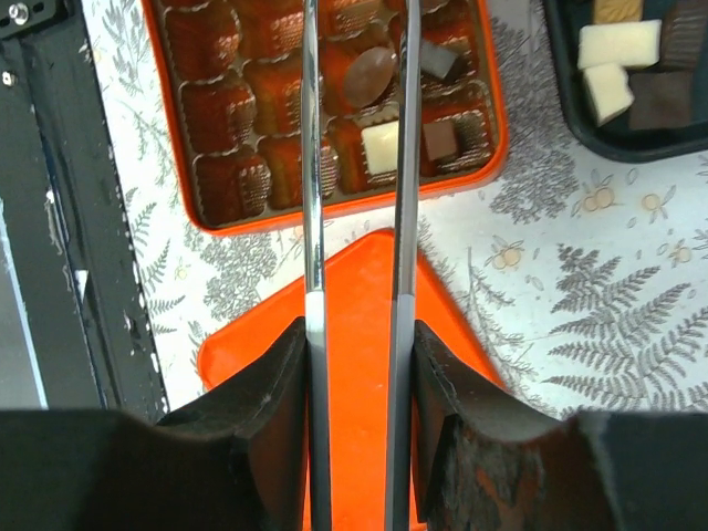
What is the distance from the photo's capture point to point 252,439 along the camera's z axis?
0.224ft

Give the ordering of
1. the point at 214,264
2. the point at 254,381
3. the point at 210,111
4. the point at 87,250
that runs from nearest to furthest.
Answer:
the point at 254,381
the point at 210,111
the point at 214,264
the point at 87,250

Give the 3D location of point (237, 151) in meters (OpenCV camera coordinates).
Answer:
(-0.070, -0.068, 0.288)

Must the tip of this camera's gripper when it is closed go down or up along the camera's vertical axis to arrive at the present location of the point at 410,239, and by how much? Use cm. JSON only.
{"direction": "up", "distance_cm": 2.7}

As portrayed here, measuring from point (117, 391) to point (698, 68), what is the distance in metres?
0.444

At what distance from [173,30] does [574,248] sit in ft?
0.875

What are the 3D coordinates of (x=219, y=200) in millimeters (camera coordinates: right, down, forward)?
(-82, -39, 293)

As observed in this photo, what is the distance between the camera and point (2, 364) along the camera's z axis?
0.418 m

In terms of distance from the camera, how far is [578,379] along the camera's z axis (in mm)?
280

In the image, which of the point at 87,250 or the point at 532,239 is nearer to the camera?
the point at 532,239

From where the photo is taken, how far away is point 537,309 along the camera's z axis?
28.3 centimetres

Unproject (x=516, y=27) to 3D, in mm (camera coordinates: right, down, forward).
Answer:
(92, -135, 270)

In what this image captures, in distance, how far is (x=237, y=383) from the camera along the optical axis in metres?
0.094

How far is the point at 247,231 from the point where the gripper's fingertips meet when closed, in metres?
0.152

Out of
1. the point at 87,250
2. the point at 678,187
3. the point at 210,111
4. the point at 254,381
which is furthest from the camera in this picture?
the point at 87,250

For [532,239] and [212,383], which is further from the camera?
[212,383]

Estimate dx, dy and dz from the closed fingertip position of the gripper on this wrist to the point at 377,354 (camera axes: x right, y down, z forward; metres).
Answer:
(0.013, 0.038, 0.161)

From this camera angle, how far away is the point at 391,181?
28.7 cm

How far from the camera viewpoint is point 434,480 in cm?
9.4

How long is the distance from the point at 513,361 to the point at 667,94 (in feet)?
0.542

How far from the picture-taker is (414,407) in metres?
0.116

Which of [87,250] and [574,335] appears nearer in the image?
[574,335]

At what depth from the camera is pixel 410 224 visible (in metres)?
0.123

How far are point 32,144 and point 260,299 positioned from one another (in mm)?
228

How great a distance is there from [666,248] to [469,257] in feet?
0.351

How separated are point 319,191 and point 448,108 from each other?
0.587 feet

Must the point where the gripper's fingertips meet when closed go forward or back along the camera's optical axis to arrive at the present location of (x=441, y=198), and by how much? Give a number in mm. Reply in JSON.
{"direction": "forward", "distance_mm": 143}
